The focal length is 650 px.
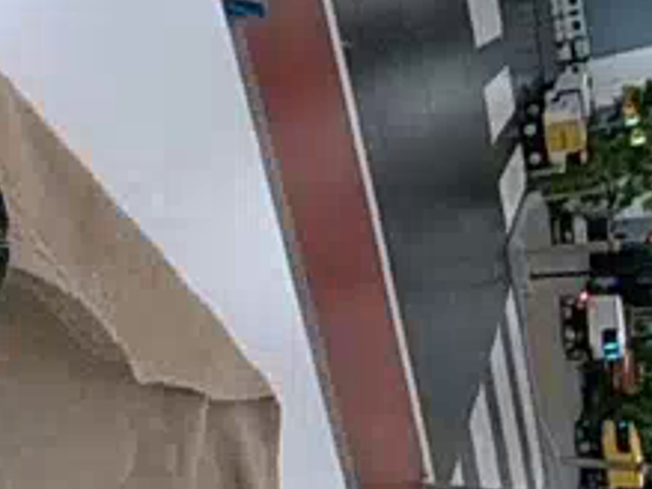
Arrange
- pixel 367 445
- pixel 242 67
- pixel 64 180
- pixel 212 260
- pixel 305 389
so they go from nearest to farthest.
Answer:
pixel 64 180 < pixel 212 260 < pixel 305 389 < pixel 242 67 < pixel 367 445

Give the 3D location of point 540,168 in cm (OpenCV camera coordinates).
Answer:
(270.6, -98.1, 880.1)

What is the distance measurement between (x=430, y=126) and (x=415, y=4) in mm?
842

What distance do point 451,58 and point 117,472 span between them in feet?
17.755

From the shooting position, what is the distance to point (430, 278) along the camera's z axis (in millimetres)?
4176

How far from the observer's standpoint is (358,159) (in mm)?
3213

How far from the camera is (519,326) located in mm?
6668

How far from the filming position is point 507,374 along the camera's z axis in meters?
5.968

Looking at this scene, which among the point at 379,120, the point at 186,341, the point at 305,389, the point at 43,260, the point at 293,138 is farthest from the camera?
the point at 379,120

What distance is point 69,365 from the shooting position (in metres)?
0.341

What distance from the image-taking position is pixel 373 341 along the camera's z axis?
315.4cm

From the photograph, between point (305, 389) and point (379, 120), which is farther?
point (379, 120)

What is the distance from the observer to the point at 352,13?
3375 mm

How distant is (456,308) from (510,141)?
3.625 meters

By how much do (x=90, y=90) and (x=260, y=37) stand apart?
209.7cm

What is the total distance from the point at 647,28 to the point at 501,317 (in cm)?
759.7

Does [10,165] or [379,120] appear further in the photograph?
[379,120]

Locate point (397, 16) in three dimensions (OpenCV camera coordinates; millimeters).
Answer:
(430, -1418, 4107)

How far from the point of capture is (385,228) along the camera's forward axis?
3.482 meters

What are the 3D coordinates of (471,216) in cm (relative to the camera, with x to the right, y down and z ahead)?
(115.3, -23.1, 547.0)

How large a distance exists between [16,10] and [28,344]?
0.642 ft

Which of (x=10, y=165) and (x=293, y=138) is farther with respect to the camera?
(x=293, y=138)

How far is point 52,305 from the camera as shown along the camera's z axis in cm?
31.6
